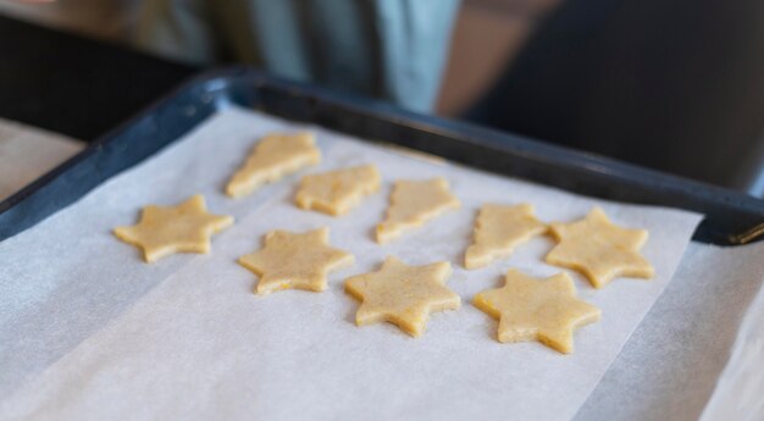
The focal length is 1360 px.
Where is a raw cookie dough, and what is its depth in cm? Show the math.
Location: (537, 310)
Edge pixels: (475, 299), (597, 320)
Size in the image = sqrt((597 - 475)**2 + (320 - 299)**2) = 124 px
Real size ~ 6.3 cm
Distance = focal length * real size / size in the image = 1360 * 6.3 / 124 = 69.1 cm
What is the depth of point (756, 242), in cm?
72.6
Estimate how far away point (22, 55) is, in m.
0.90
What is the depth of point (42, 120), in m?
0.84
